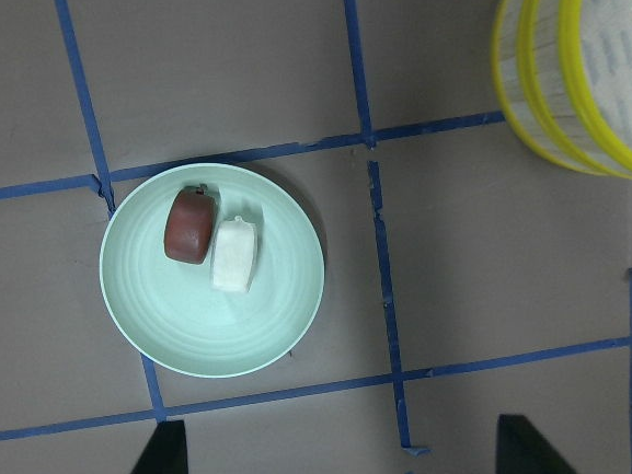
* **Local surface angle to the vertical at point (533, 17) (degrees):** 5
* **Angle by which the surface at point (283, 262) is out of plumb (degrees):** 81
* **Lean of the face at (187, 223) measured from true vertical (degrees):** 77
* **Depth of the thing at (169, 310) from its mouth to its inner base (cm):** 2.5
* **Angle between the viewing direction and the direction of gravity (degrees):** 12
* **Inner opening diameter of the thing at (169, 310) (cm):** 18.9
